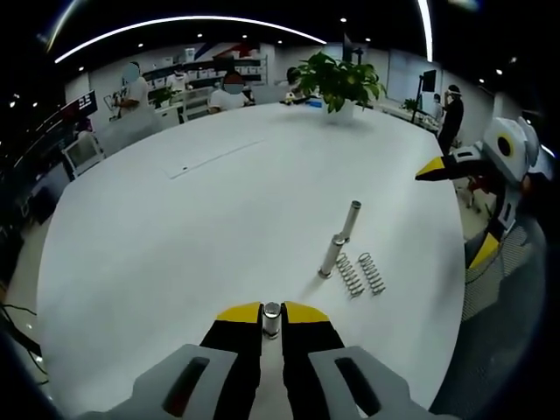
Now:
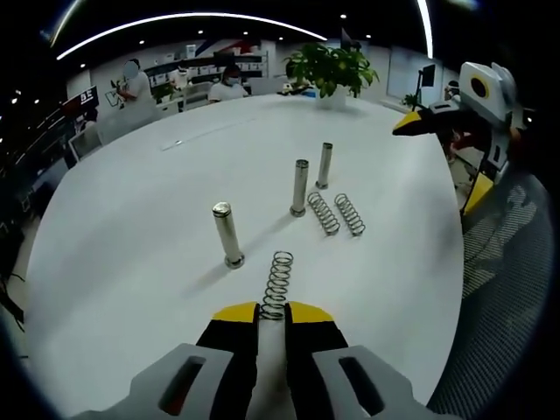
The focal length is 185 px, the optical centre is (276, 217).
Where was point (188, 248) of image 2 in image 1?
hidden
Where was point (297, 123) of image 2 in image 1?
[308, 147]
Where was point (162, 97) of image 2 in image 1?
[161, 102]
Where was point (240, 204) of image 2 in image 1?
[268, 264]
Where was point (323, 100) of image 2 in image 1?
[330, 115]
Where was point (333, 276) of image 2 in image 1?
[358, 336]
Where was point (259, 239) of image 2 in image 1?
hidden
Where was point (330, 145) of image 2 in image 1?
[358, 205]
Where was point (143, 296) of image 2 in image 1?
hidden
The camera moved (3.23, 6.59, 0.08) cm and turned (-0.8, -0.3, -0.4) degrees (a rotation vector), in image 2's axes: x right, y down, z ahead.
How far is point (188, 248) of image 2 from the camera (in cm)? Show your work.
Same point in image 1: hidden, so can't triangulate
Depth by eye: about 16.1 cm
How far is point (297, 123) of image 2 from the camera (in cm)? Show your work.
Same point in image 1: (308, 147)
Lens distortion: too large to triangulate
Depth by eye: about 47.2 cm
